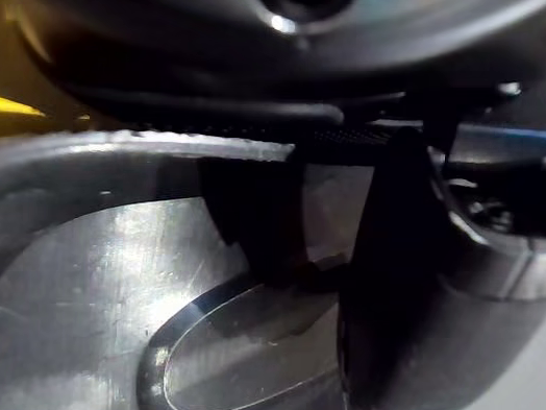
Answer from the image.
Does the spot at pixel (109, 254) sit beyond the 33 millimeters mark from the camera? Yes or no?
Yes

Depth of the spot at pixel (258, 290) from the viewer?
101 millimeters or so.

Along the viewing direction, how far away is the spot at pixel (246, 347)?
108 millimeters from the camera.

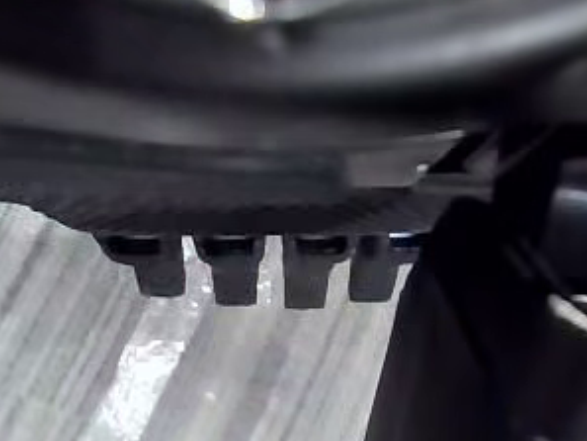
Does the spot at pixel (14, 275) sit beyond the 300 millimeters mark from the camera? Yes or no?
Yes

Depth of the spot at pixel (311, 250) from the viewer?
142 millimeters or so.

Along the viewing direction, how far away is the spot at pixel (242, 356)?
626 millimeters from the camera.

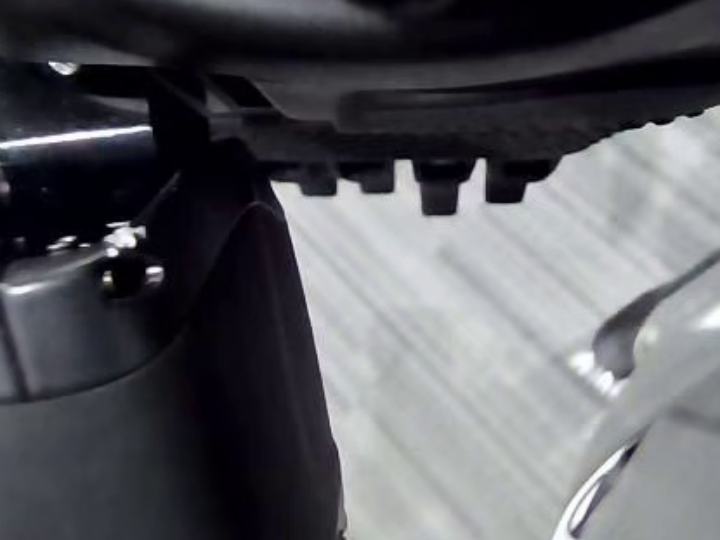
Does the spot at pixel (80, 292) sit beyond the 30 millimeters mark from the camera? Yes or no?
Yes

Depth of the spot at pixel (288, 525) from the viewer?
75 millimeters or so.

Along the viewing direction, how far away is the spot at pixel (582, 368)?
546 millimeters from the camera.

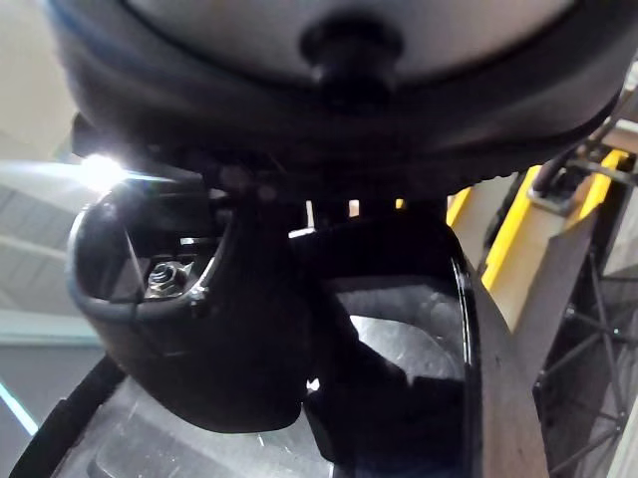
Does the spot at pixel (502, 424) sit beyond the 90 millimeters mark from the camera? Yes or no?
No

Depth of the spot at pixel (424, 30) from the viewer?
43 millimeters or so.

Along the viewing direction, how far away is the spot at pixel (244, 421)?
75 millimeters from the camera.

